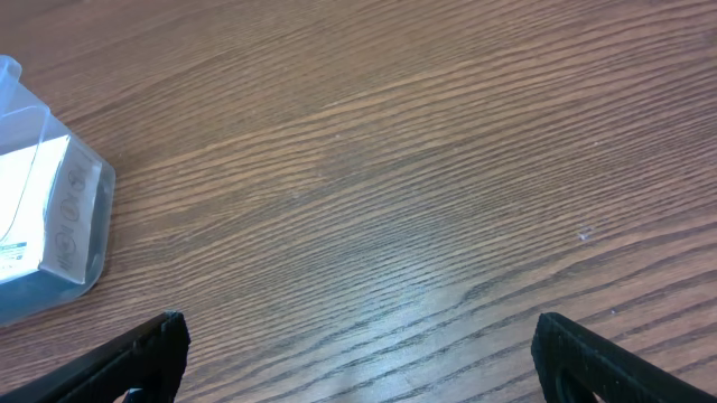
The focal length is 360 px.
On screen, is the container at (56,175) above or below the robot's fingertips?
above

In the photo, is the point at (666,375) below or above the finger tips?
below

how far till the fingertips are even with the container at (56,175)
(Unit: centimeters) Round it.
14 cm

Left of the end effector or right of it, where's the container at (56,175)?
left

